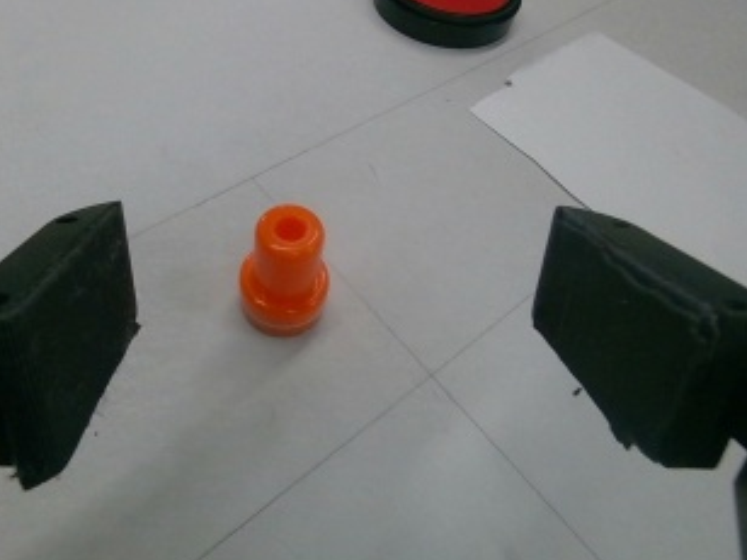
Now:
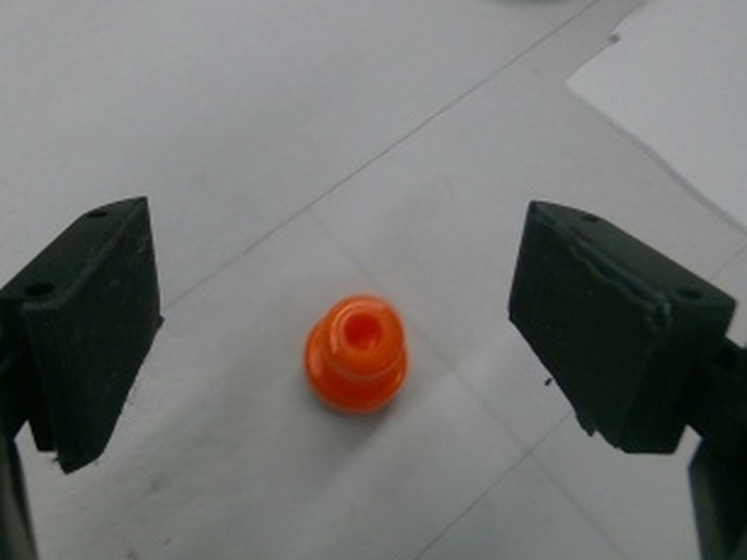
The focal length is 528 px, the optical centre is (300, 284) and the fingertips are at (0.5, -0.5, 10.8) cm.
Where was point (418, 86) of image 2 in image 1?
[352, 100]
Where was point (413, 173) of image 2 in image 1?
[345, 160]
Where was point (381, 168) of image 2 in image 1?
[318, 155]
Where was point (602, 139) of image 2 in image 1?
[499, 151]
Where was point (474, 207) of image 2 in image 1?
[394, 189]
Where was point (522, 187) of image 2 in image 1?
[434, 179]
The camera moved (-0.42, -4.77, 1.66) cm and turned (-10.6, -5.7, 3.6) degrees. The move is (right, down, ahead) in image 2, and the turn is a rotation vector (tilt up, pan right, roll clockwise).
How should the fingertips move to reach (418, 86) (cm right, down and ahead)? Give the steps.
In image 1: (352, 100)
Lens distortion: small
Corrected for the turn = (352, 100) rotated by (10.6, 5.7, -3.6) degrees = (397, -27)
Shift in y = -27 - 86 = -113 px
Pixels from centre = -27 - 284 = -311 px
Depth = (focal length * move down - pixels from centre * move ahead) / shift = (528 * (-4.77) - (-311) * 1.66) / (-113) = (-2518.56 - (-516.26)) / (-113) = -2002.3 / (-113) = 17.7 cm
Right of the camera = (x - centre x) * depth / focal length = (418 - 300) * 17.7 / 528 = 4.0 cm
Down from the camera = (y - centre y) * depth / focal length = (86 - 284) * 17.7 / 528 = -6.6 cm
Offset = (right, down, depth) - fingertips = (4.0, -6.6, 17.7) - (0.5, -0.5, 10.8) = (3.5, -6.1, 6.9) cm
Between the fingers? no
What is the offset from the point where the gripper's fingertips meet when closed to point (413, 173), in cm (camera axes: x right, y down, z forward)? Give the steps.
In image 1: (345, 160)
Lens distortion: small
Corrected for the turn = (345, 160) rotated by (10.6, 5.7, -3.6) degrees = (392, 44)
Shift in y = 44 - 173 = -129 px
Pixels from centre = 44 - 284 = -240 px
Depth = (focal length * move down - pixels from centre * move ahead) / shift = (528 * (-4.77) - (-240) * 1.66) / (-129) = (-2518.56 - (-398.4)) / (-129) = -2120.16 / (-129) = 16.4 cm
Right of the camera = (x - centre x) * depth / focal length = (413 - 300) * 16.4 / 528 = 3.5 cm
Down from the camera = (y - centre y) * depth / focal length = (173 - 284) * 16.4 / 528 = -3.4 cm
Offset = (right, down, depth) - fingertips = (3.5, -3.4, 16.4) - (0.5, -0.5, 10.8) = (3.0, -2.9, 5.6) cm
Between the fingers? no
